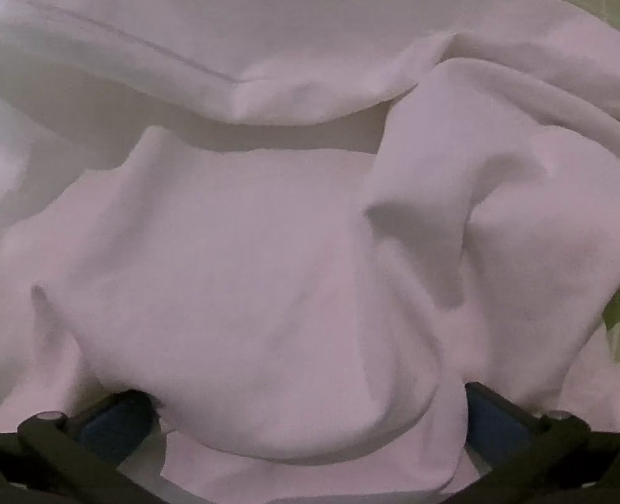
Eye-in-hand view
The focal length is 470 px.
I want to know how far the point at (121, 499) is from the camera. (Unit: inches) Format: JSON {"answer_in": 2.5}
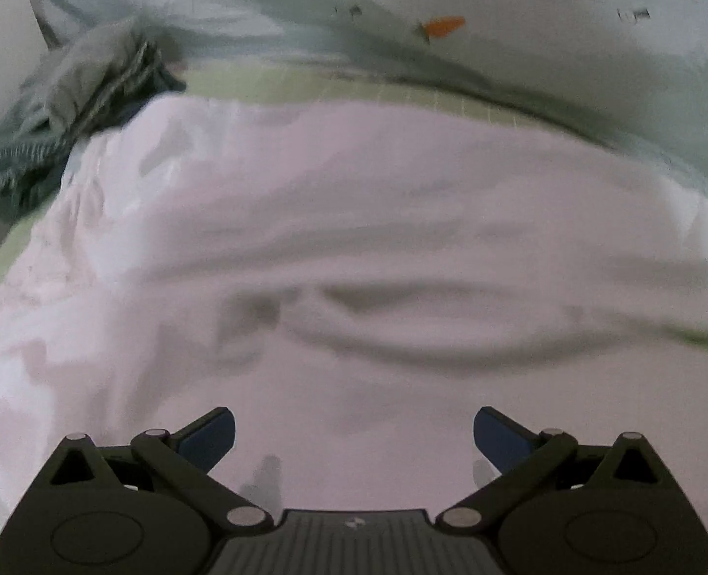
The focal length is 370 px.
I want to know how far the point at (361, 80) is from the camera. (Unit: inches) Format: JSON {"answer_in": 18.7}
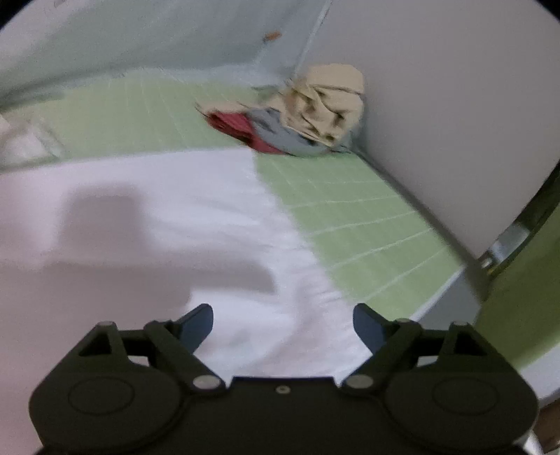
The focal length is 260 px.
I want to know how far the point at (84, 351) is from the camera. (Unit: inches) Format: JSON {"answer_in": 2.4}
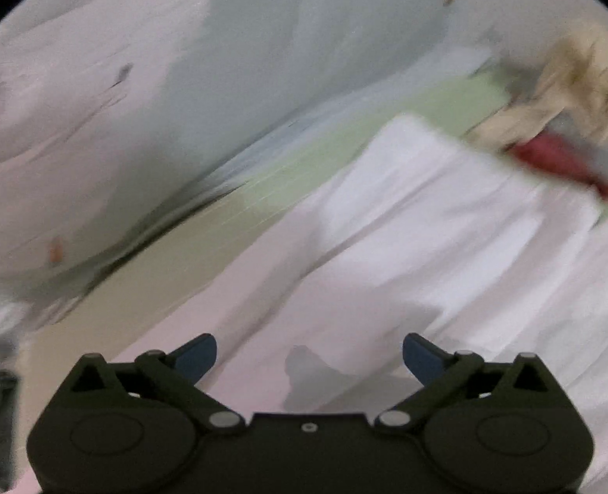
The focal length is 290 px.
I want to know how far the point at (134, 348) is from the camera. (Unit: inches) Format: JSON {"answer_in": 10.3}
